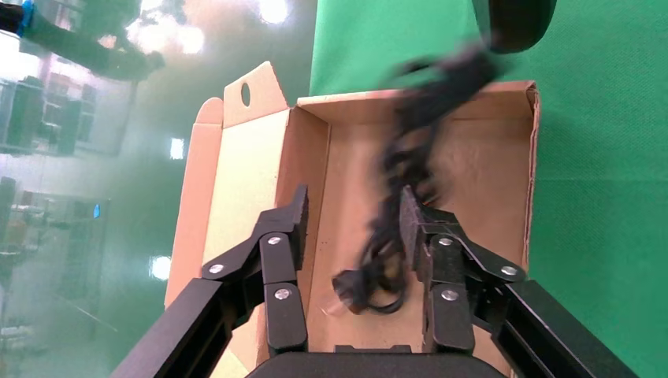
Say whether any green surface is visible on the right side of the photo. Yes, it is
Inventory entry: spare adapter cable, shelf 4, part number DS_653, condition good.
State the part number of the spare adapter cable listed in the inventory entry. The part number of the spare adapter cable is DS_653.
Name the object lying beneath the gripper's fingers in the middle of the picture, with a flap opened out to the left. An open cardboard box
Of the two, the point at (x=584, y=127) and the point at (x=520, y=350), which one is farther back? the point at (x=584, y=127)
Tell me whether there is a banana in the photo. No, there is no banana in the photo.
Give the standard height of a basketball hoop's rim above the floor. A standard basketball rim is 10 feet (about 3.05 metres) above the floor.
